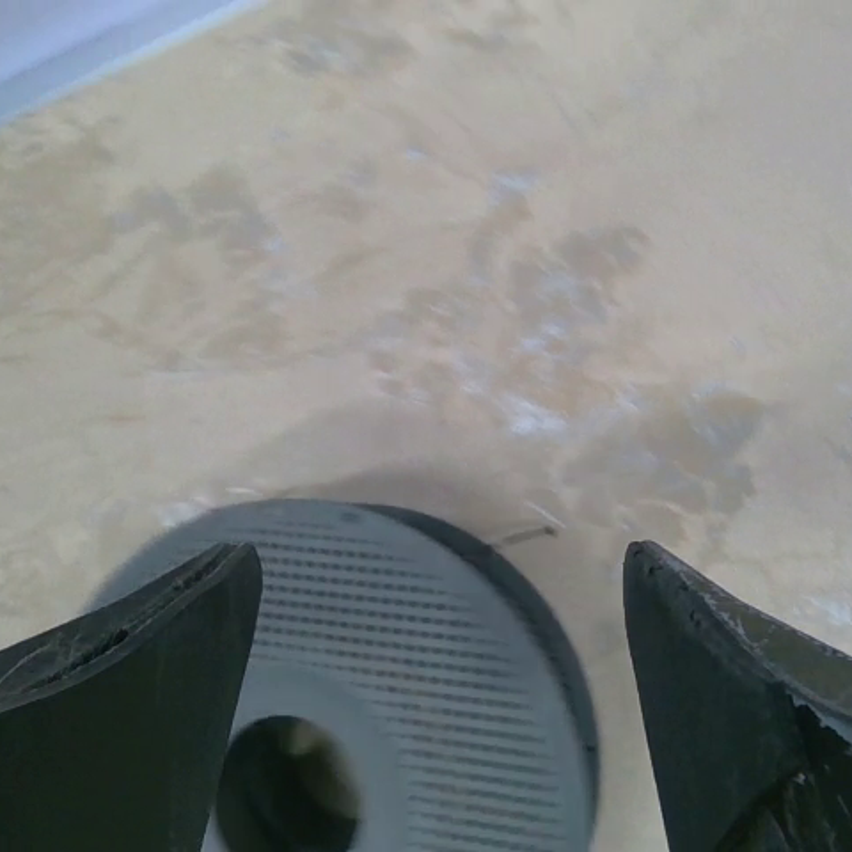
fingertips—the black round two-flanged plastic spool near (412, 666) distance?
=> roughly 0.108 m
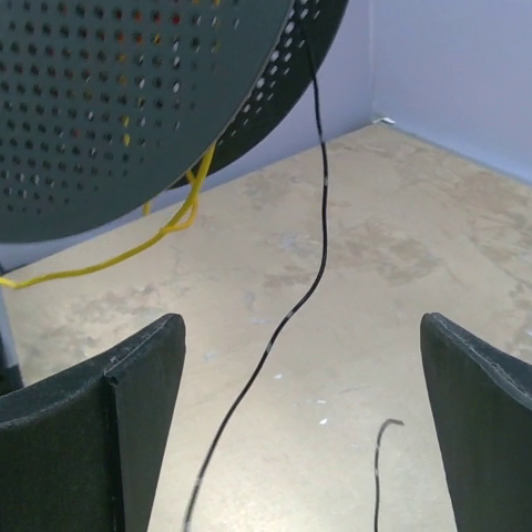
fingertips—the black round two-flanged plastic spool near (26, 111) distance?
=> roughly 0.095 m
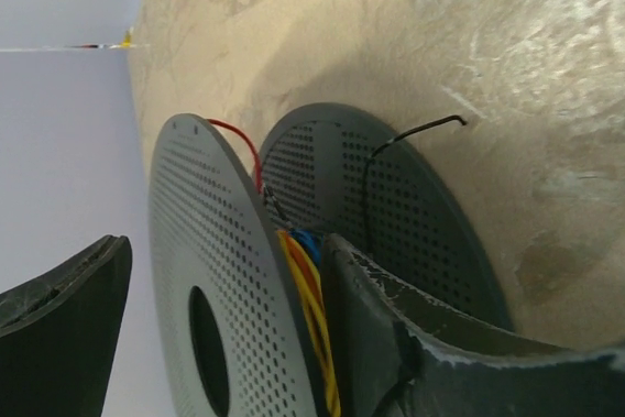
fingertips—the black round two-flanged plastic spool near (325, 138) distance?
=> roughly 0.081 m
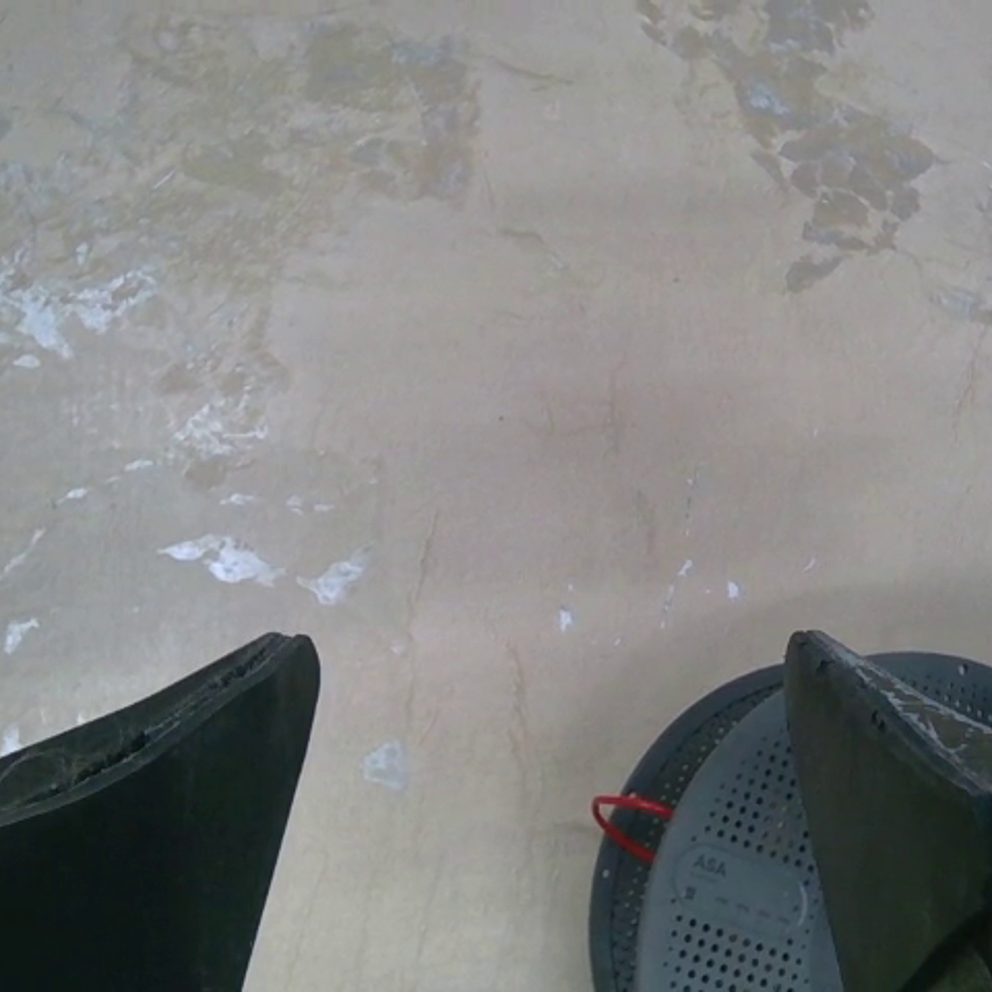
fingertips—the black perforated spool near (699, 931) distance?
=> roughly 0.166 m
